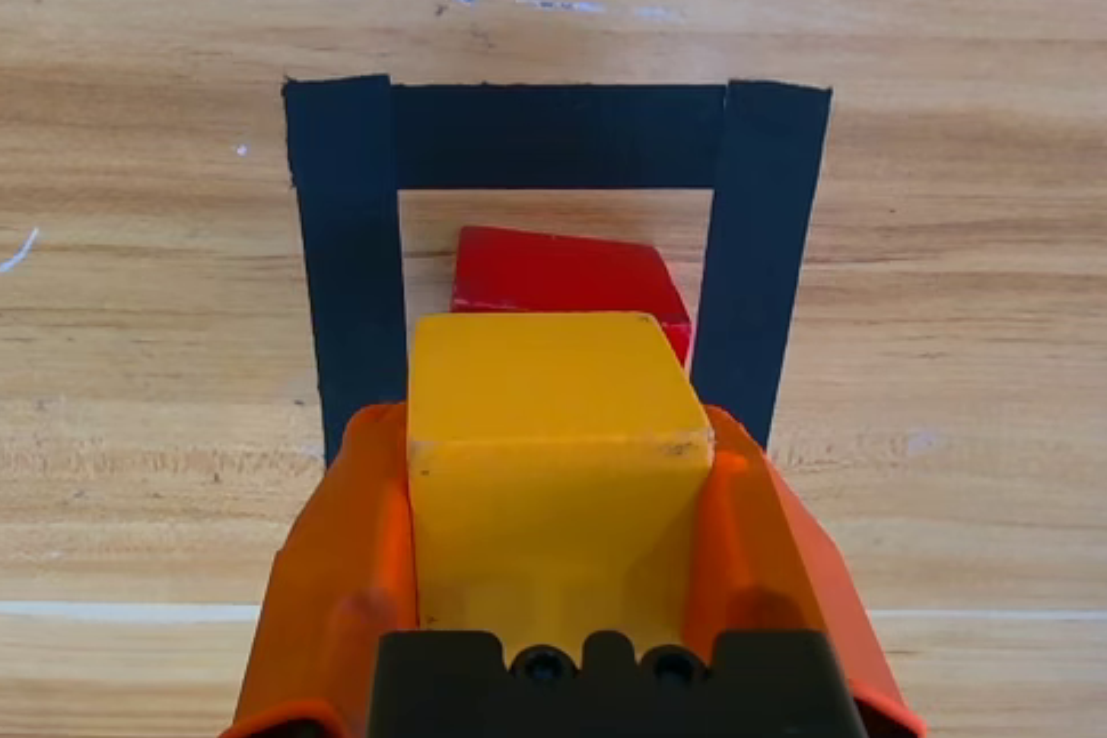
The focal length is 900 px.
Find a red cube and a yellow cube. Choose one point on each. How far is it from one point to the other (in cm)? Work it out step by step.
Red cube: at (569, 289), depth ~ 16.3 cm
Yellow cube: at (553, 471), depth ~ 11.8 cm
Offset in the image plane ~ 2.9 cm
Depth offset = 16.3 - 11.8 = 4.5 cm
Total distance = sqrt(offset in the image plane**2 + depth offset**2) = sqrt(2.9**2 + 4.5**2) = 5.4 cm
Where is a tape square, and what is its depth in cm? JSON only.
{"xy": [553, 140], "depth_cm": 17.1}
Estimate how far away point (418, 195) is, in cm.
17.7
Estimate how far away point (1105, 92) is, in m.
0.17
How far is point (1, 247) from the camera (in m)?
0.18
